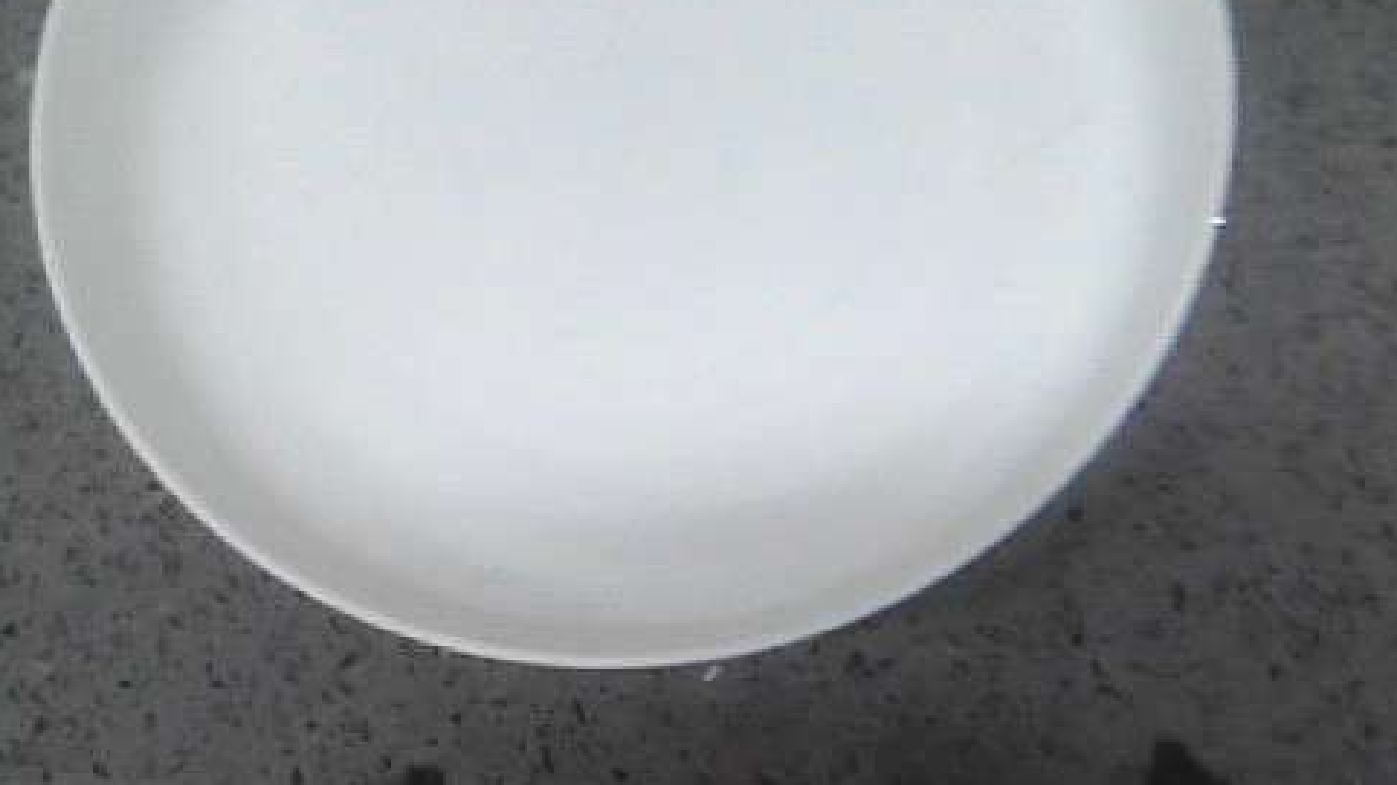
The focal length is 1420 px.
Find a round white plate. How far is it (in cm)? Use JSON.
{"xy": [592, 291], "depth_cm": 23.1}
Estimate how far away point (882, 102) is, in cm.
23.6
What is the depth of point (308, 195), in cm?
23.9
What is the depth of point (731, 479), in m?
0.220
